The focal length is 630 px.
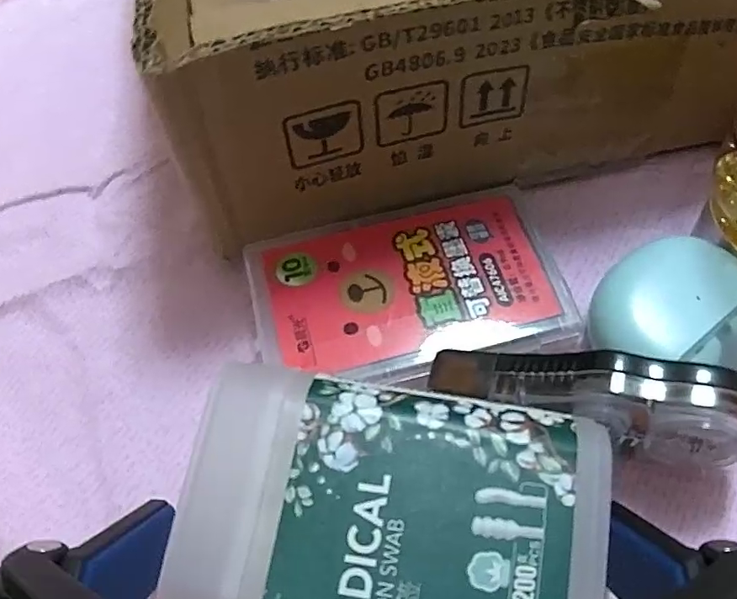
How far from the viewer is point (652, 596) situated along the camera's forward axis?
0.310 feet

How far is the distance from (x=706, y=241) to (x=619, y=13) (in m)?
0.070

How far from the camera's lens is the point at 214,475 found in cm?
11.1

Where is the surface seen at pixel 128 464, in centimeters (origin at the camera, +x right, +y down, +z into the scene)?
(-6.5, 4.3, 15.6)

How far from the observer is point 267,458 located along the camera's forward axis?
0.113 metres

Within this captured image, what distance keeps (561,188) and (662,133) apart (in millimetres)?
42

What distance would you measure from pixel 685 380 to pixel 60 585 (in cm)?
12.5

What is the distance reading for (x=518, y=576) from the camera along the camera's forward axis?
99 mm

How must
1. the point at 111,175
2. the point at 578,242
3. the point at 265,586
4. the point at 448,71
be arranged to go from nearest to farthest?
1. the point at 265,586
2. the point at 448,71
3. the point at 578,242
4. the point at 111,175

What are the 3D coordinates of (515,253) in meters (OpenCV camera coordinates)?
(0.042, -0.013, 0.176)

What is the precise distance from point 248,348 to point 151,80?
3.11 inches

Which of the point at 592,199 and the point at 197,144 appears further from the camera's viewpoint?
the point at 592,199

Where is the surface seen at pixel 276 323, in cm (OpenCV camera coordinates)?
(-2.5, 0.6, 16.8)

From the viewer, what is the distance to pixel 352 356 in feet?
0.529

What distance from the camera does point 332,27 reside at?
5.20 inches

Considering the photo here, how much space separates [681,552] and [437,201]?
125 mm

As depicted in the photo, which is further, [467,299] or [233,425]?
[467,299]

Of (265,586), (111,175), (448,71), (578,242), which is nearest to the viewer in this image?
(265,586)

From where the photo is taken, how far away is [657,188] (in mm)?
201

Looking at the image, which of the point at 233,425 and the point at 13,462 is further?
the point at 13,462

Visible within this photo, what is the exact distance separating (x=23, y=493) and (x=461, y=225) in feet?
0.489

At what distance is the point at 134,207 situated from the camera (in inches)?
8.14

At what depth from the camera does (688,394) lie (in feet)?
0.396
